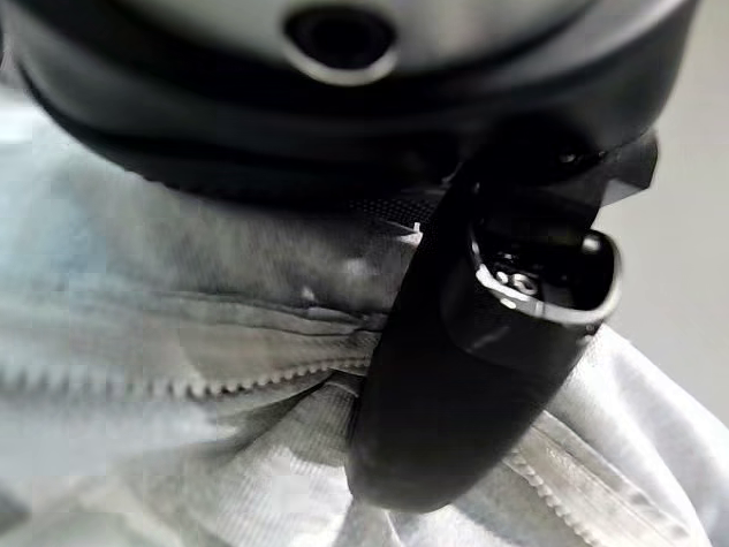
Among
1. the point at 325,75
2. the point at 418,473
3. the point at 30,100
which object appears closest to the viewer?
the point at 325,75

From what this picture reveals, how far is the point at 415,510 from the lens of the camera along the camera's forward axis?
88 mm

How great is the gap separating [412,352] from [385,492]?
0.131 ft

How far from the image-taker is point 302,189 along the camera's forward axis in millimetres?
76

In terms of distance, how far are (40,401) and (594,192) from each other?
5.03 inches

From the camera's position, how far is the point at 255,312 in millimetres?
80

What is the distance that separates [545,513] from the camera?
95 millimetres

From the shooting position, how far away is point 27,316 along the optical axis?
0.09m

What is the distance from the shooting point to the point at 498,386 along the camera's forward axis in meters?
0.07

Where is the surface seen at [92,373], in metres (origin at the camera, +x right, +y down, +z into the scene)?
(-0.065, 0.024, 0.086)

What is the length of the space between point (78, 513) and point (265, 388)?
0.06 metres

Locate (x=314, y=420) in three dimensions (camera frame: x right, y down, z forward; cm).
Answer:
(-1.2, 3.6, 8.4)

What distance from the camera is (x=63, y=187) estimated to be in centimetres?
9.2

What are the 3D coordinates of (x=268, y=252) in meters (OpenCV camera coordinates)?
(-0.021, -0.005, 0.080)

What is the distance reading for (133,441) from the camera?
3.42 inches

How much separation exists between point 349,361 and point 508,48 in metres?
0.07

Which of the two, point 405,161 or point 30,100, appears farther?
point 30,100

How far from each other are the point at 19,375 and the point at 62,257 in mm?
29

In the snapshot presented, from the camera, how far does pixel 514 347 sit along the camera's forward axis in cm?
6.1

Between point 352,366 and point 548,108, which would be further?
point 352,366

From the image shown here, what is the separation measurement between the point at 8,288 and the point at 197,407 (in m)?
0.05

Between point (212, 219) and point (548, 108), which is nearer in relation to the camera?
point (548, 108)

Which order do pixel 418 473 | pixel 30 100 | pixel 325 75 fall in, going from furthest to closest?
pixel 30 100 → pixel 418 473 → pixel 325 75
